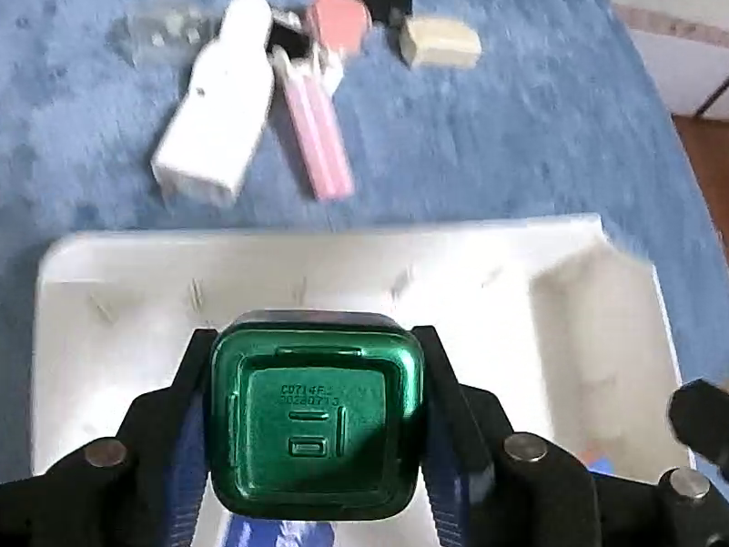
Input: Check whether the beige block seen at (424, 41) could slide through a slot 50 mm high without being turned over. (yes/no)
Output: yes
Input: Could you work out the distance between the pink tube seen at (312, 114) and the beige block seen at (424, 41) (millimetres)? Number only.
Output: 115
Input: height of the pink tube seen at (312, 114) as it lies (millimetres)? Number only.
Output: 36
